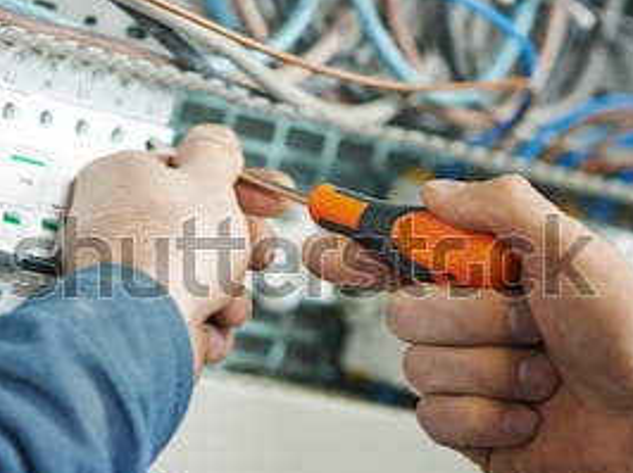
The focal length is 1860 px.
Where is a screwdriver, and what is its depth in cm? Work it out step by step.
Position in the image: (405, 236)
Edges: (241, 174), (517, 279)
Span in the image = √((517 − 241)² + (279 − 174)²) = 295 px
Real span ≈ 10.0 cm
Depth = focal length × real span ÷ span in the image = 1860 × 10.0 ÷ 295 = 63.1 cm
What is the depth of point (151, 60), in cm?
67.5
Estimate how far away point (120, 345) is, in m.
0.560
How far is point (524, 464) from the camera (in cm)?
68.1
